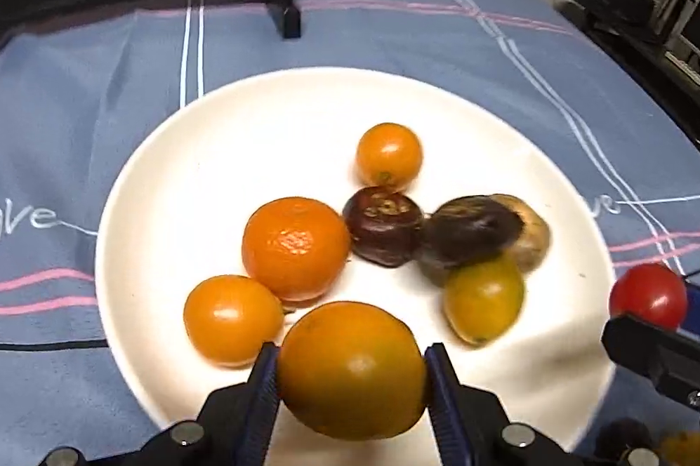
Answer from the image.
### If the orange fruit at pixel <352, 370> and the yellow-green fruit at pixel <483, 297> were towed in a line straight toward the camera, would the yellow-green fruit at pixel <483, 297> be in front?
No.

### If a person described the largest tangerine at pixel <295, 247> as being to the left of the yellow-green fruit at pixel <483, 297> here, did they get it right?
Yes.

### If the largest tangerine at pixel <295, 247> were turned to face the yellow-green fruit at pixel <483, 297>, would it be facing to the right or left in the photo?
Right.

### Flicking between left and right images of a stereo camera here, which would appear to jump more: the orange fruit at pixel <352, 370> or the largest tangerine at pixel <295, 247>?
The orange fruit.

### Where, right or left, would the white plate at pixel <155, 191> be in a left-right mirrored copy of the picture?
Right.

